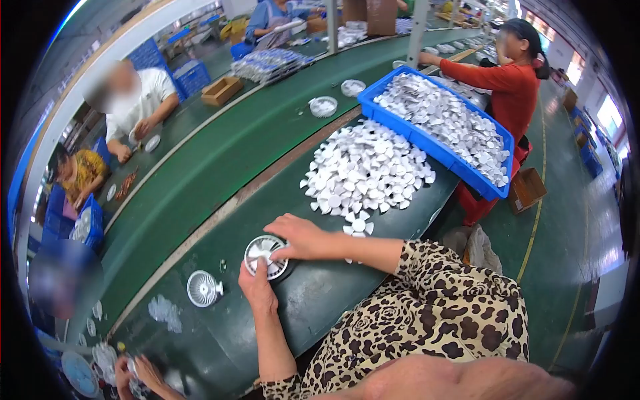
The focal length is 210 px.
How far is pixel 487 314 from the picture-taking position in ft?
0.448

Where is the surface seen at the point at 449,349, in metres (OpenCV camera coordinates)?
(0.132, 0.151, 0.140)

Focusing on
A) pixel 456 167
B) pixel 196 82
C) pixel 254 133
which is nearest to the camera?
pixel 456 167

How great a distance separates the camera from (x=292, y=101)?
70.8cm

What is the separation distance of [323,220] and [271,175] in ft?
0.662

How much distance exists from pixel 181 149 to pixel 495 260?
1.599 meters

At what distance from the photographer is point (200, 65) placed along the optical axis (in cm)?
178.8

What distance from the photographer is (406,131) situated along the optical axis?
56.7cm

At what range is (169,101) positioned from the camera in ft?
2.519

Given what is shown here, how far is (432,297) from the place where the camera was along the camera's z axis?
0.238m

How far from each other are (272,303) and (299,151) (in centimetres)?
42.6

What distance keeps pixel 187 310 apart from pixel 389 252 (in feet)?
1.711

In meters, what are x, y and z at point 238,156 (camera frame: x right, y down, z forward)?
(-0.271, -0.151, 0.610)

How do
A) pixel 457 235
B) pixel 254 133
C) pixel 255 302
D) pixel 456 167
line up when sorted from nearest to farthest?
pixel 255 302 < pixel 456 167 < pixel 254 133 < pixel 457 235

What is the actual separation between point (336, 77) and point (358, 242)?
767 millimetres

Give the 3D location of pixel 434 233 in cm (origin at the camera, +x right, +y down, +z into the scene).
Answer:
(72.1, 19.6, 117.0)

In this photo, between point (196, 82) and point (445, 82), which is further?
point (196, 82)

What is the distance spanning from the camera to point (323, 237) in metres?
0.359

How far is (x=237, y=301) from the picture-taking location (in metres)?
0.424

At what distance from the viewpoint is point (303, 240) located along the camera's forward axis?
1.168 feet

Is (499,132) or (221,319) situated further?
(499,132)

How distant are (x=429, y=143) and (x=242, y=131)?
62.0 cm

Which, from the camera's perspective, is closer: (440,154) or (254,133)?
(440,154)
